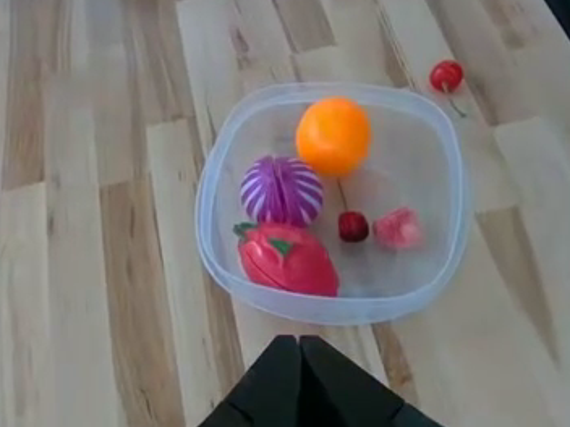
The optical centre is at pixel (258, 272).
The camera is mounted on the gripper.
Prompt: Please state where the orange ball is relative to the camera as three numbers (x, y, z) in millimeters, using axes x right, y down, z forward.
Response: 53, -92, 358

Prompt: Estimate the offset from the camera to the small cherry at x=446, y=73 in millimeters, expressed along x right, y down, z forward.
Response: 147, -154, 407

